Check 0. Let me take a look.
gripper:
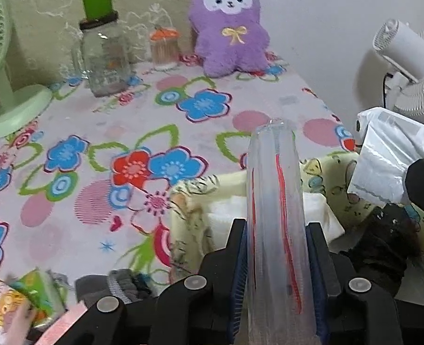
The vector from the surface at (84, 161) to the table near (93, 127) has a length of 8 centimetres.
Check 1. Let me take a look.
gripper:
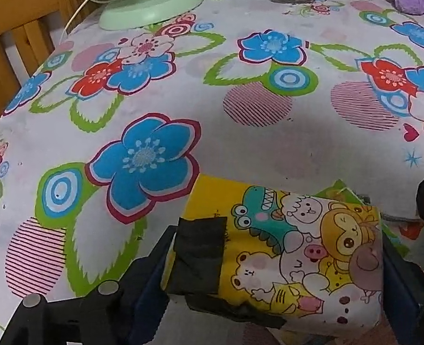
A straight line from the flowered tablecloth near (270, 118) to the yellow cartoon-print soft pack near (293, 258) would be 14 centimetres long.
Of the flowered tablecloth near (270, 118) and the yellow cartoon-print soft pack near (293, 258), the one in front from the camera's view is the yellow cartoon-print soft pack.
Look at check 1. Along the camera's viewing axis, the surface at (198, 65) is 27 centimetres out.
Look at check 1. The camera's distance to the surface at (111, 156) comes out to 20 centimetres.
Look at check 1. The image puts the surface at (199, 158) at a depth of 19 centimetres.
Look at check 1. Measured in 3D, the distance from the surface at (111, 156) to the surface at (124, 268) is 9 centimetres.
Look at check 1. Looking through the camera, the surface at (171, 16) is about 37 centimetres away.
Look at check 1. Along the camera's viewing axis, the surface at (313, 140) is 19 centimetres out.
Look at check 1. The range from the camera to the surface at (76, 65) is 31 centimetres.
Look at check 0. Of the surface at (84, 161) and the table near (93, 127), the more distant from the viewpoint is the table near (93, 127).
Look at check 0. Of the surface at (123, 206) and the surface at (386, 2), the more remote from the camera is the surface at (386, 2).
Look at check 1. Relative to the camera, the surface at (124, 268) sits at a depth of 15 centimetres.
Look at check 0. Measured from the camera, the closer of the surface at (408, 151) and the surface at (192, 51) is the surface at (408, 151).
